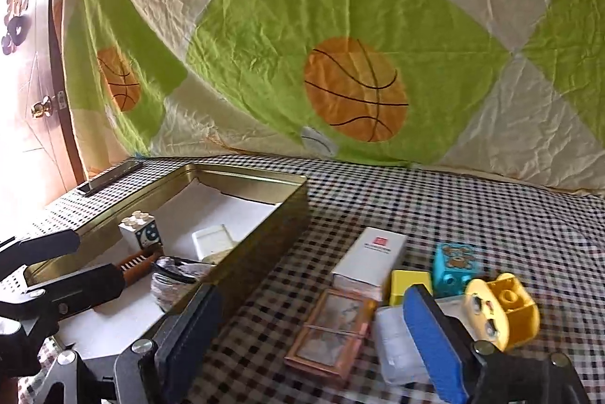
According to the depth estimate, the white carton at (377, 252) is 239 millimeters from the camera.
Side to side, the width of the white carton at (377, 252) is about 41 millimeters.
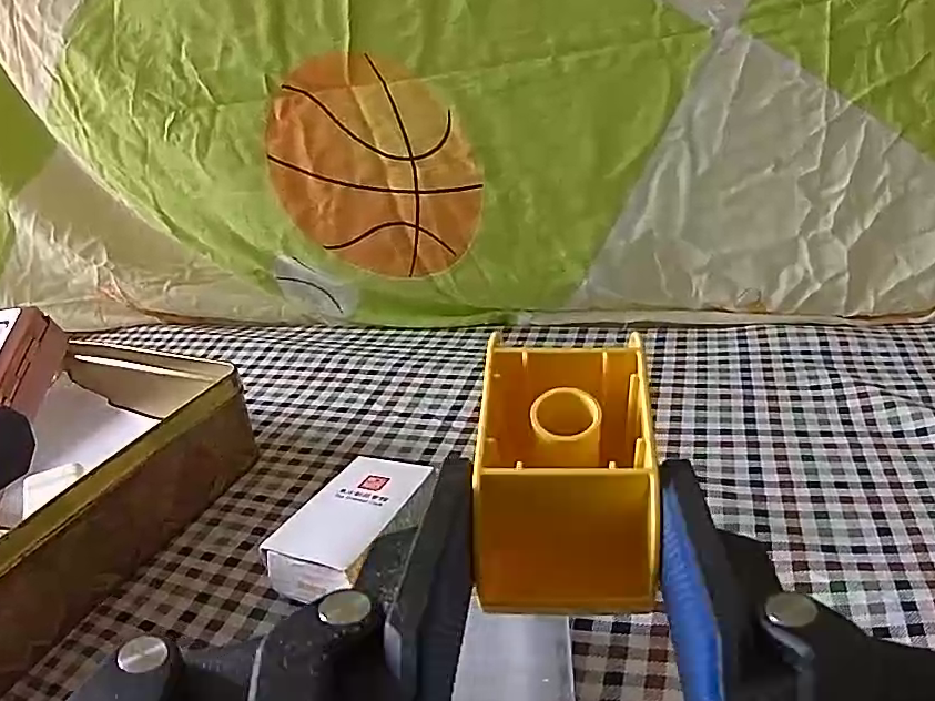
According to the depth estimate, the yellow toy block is 119 millimeters from the camera.
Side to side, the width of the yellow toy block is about 30 millimeters.
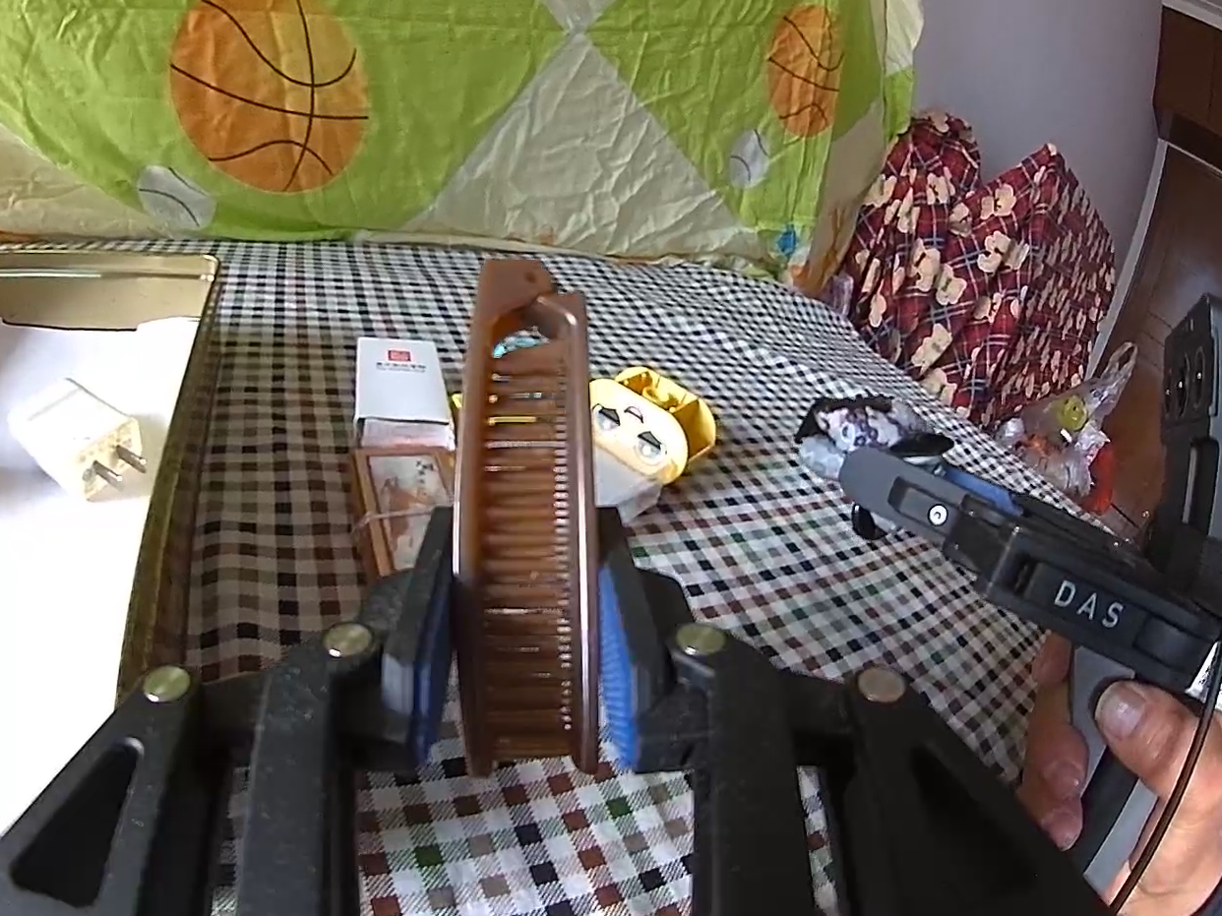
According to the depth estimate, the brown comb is 97 millimeters from the camera.
